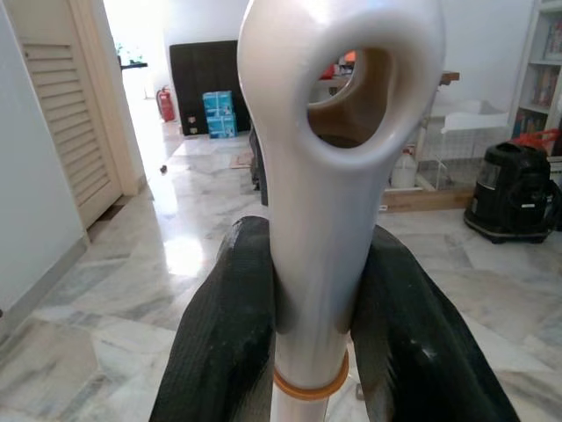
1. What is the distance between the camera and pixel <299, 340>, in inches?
Estimated at 3.3 in.
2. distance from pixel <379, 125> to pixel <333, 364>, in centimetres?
approx 6.3 cm
